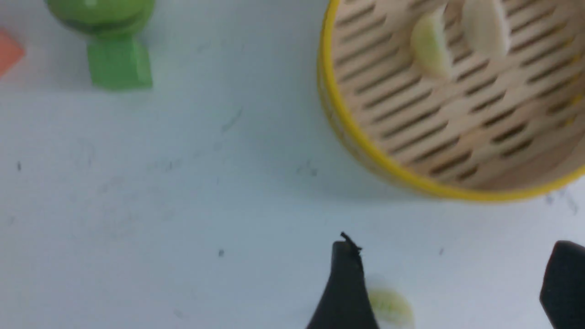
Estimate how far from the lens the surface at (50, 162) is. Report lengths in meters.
Approximately 0.33 metres.

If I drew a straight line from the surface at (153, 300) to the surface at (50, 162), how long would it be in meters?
Approximately 0.14 metres.

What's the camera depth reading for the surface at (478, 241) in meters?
Approximately 0.34 metres.

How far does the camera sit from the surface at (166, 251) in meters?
Approximately 0.32 metres.

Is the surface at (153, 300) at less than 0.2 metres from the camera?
No.

